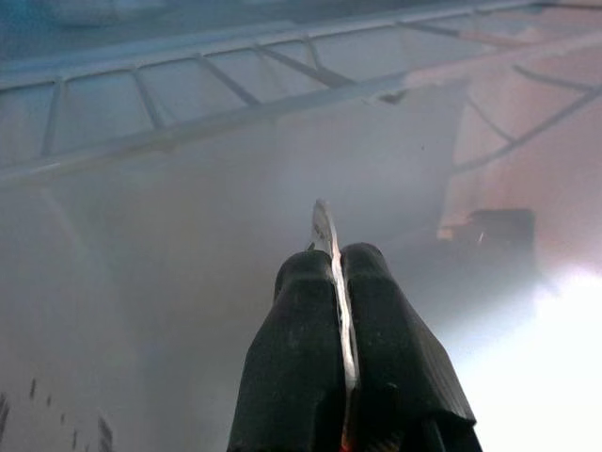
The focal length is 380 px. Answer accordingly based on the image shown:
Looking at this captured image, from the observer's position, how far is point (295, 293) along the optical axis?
70mm

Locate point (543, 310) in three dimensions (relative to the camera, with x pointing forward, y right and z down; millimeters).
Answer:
(255, 161, 55)

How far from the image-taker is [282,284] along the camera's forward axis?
3.08 inches

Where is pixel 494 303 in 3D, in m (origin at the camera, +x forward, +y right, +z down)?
(0.258, 0.130, 0.051)

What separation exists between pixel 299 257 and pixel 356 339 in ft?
0.088

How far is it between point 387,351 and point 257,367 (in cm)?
2.0

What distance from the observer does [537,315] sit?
0.828ft

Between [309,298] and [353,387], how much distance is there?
0.66 inches

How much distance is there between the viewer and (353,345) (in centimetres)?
6.1

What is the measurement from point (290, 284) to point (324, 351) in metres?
0.017

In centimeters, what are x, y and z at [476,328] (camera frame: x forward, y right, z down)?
(24.7, 11.2, 6.5)

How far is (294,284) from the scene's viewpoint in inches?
2.83

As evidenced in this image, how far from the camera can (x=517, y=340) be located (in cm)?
24.2

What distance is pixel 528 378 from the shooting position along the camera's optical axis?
0.738ft

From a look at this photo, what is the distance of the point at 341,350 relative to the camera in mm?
61

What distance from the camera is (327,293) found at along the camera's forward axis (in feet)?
0.230

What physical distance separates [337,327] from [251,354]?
15mm
